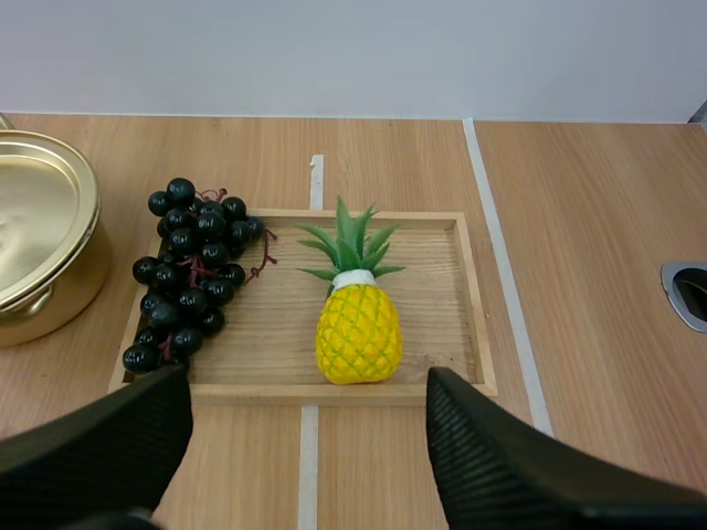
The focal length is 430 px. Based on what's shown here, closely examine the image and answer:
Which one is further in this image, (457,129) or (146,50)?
(457,129)

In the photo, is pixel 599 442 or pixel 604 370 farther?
pixel 604 370

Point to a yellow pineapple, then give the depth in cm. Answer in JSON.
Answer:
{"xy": [358, 325], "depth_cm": 26.9}

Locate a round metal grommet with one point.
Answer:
[692, 292]

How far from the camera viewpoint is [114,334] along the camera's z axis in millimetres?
330

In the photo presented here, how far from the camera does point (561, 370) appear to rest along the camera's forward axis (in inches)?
12.89

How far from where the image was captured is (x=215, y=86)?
1.431 ft

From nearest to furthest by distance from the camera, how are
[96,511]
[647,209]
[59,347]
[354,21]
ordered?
[96,511] < [59,347] < [354,21] < [647,209]

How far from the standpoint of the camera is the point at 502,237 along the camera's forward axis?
1.285ft

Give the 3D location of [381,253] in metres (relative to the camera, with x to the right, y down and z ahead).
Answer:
(0.017, -0.010, 0.296)

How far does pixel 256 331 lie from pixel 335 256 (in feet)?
0.27

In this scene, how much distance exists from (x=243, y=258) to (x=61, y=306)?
134mm

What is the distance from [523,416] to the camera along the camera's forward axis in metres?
0.31

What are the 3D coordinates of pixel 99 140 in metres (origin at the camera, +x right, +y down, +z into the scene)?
(-0.266, -0.132, 0.440)

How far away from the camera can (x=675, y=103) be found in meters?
0.47

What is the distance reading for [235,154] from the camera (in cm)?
43.7

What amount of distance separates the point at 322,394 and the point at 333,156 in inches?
9.85

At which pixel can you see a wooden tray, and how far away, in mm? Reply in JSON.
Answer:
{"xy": [464, 309], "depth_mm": 342}

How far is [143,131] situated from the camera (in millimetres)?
450

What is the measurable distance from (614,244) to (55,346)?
1.567 ft
